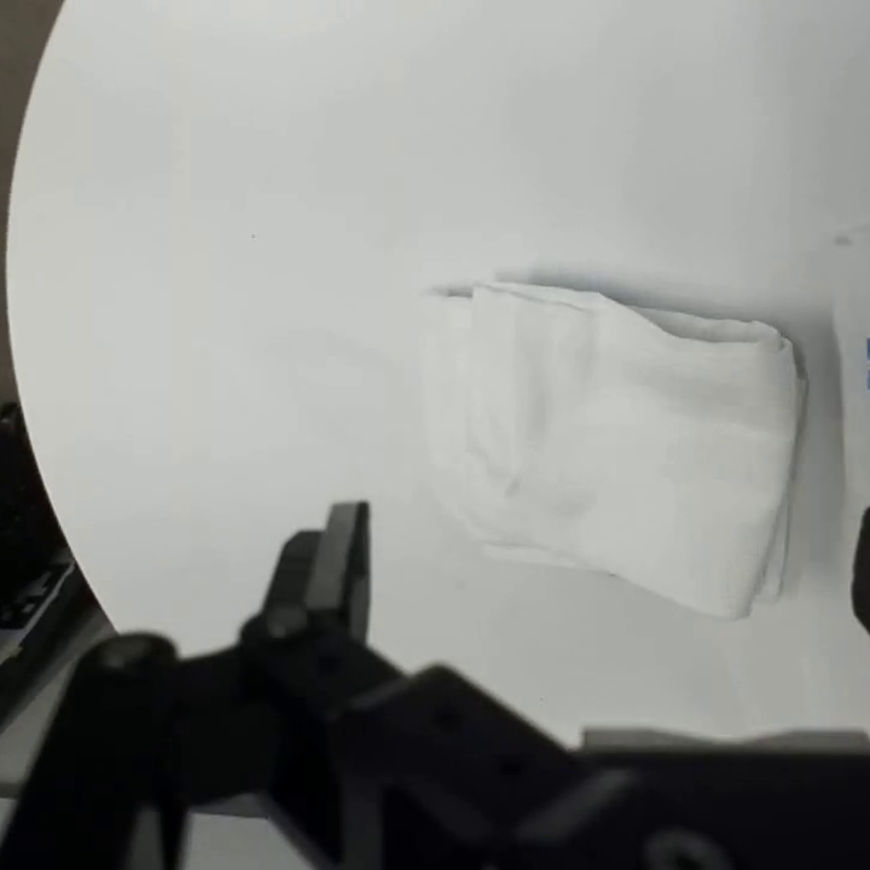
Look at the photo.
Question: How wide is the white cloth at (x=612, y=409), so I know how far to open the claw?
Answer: approx. 19.0 centimetres

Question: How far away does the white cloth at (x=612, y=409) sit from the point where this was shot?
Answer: approx. 42.1 centimetres

